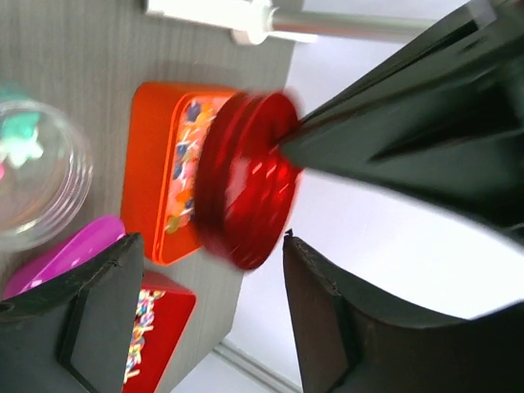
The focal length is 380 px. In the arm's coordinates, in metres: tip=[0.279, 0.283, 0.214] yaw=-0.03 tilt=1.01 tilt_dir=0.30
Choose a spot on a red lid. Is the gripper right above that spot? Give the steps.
Red lid: pixel (247, 184)
Going straight down, the gripper lands at: (212, 240)
Gap right in the image ≈ 0.006 m
Gap up in the image ≈ 0.027 m
Image right, in the arm's axes = (cos(yaw), sin(yaw)) = (cos(-0.03), sin(-0.03)) = (1.000, -0.030)
Image up, in the arm's axes = (-sin(yaw), cos(yaw)) = (0.030, 1.000)
Move = gap right × image right + gap up × image up = 0.006 × (1.000, -0.030) + 0.027 × (0.030, 1.000) = (0.007, 0.027) m
Target = tip + move = (0.279, 0.283) + (0.007, 0.027) = (0.286, 0.310) m
Length of the move = √(0.007² + 0.027²) = 0.028 m
Lined up (within 0.02 m)? 0.028 ≥ 0.02, so no
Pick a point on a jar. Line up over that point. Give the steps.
Jar: pixel (2, 163)
Going straight down, the gripper lands at: (212, 240)
Gap right in the image ≈ -0.015 m
Gap up in the image ≈ 0.004 m
Image right, in the arm's axes = (cos(yaw), sin(yaw)) = (cos(-0.03), sin(-0.03)) = (1.000, -0.030)
Image up, in the arm's axes = (-sin(yaw), cos(yaw)) = (0.030, 1.000)
Move = gap right × image right + gap up × image up = -0.015 × (1.000, -0.030) + 0.004 × (0.030, 1.000) = (-0.015, 0.004) m
Target = tip + move = (0.279, 0.283) + (-0.015, 0.004) = (0.264, 0.287) m
Length of the move = √((-0.015)² + 0.004²) = 0.016 m
Lined up before moving (within 0.02 m)? 0.016 < 0.02, so yes
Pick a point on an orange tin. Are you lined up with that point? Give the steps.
Orange tin: pixel (172, 114)
Going straight down, the gripper lands at: (212, 240)
Gap right in the image ≈ 0.148 m, ignoring height (the point only appears left of the landing spot because of the viewpoint)
Gap up in the image ≈ -0.029 m, ignoring height (the point only appears above the landing spot because of the viewpoint)
Image right, in the arm's axes = (cos(yaw), sin(yaw)) = (cos(-0.03), sin(-0.03)) = (1.000, -0.030)
Image up, in the arm's axes = (-sin(yaw), cos(yaw)) = (0.030, 1.000)
Move = gap right × image right + gap up × image up = 0.148 × (1.000, -0.030) + (-0.029) × (0.030, 1.000) = (0.147, -0.033) m
Target = tip + move = (0.279, 0.283) + (0.147, -0.033) = (0.426, 0.250) m
Length of the move = √(0.147² + (-0.033)²) = 0.151 m
Lined up (within 0.02 m)? 0.151 ≥ 0.02, so no
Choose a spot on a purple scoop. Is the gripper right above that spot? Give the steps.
Purple scoop: pixel (104, 229)
Going straight down, the gripper lands at: (212, 240)
Gap right in the image ≈ 0.058 m, ignoring height (the point only appears left of the landing spot because of the viewpoint)
Gap up in the image ≈ -0.104 m, ignoring height (the point only appears above the landing spot because of the viewpoint)
Image right, in the arm's axes = (cos(yaw), sin(yaw)) = (cos(-0.03), sin(-0.03)) = (1.000, -0.030)
Image up, in the arm's axes = (-sin(yaw), cos(yaw)) = (0.030, 1.000)
Move = gap right × image right + gap up × image up = 0.058 × (1.000, -0.030) + (-0.104) × (0.030, 1.000) = (0.055, -0.106) m
Target = tip + move = (0.279, 0.283) + (0.055, -0.106) = (0.334, 0.177) m
Length of the move = √(0.055² + (-0.106)²) = 0.119 m
Lined up (within 0.02 m)? 0.119 ≥ 0.02, so no
